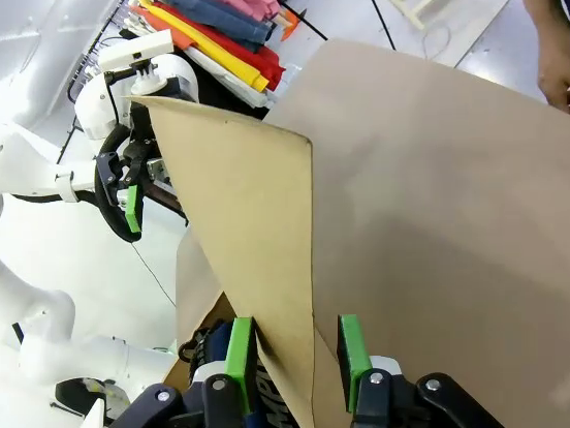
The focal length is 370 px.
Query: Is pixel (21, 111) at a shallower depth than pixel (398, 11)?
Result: no
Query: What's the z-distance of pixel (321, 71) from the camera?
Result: 0.65 meters
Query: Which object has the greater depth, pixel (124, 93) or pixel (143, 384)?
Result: pixel (143, 384)
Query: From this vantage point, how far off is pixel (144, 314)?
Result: 1.62 meters
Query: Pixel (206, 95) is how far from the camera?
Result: 1.66 meters
